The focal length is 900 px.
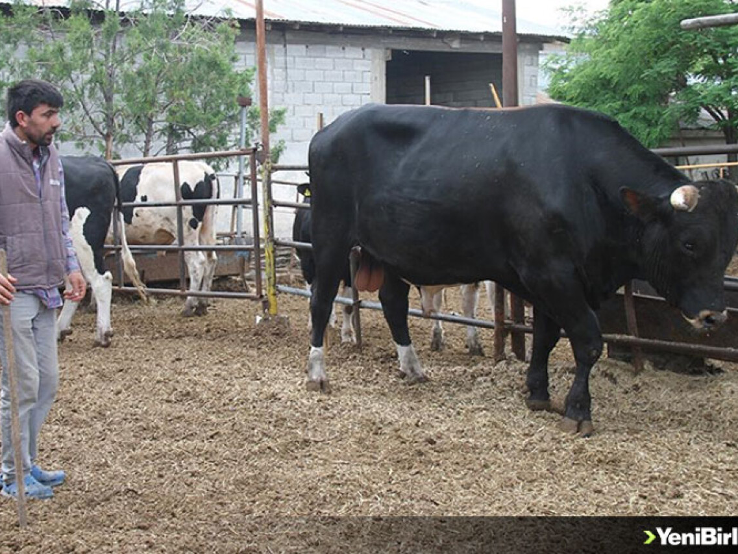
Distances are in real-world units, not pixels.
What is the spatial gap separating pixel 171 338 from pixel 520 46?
1272 centimetres

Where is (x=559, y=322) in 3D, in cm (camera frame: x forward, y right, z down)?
(514, 108, 26)

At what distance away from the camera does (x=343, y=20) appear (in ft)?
55.6

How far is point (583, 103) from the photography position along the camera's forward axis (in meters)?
19.7

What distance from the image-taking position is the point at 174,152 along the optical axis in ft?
44.1

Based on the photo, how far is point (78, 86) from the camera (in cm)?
1261

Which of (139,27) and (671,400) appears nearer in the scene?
(671,400)

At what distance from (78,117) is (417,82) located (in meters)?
11.8

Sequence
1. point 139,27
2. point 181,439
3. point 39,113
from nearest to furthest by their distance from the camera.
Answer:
point 39,113 < point 181,439 < point 139,27

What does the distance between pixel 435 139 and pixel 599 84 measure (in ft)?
49.1

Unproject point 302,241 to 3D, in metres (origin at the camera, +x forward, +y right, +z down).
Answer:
(8.56, -0.63, -0.33)

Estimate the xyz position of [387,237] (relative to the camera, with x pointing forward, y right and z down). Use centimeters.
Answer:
(582, 12, -26)

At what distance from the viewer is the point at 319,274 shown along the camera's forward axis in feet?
20.6

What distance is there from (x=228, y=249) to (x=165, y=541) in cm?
529

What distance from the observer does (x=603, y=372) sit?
6067 mm

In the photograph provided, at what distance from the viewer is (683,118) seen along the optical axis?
63.6ft

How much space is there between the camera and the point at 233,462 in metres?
4.50

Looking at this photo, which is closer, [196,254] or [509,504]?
[509,504]

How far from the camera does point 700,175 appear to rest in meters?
23.3

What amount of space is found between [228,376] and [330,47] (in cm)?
1117

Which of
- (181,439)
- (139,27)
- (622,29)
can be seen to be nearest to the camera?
(181,439)

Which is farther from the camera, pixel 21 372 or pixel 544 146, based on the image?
pixel 544 146

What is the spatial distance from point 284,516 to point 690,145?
22.7 metres
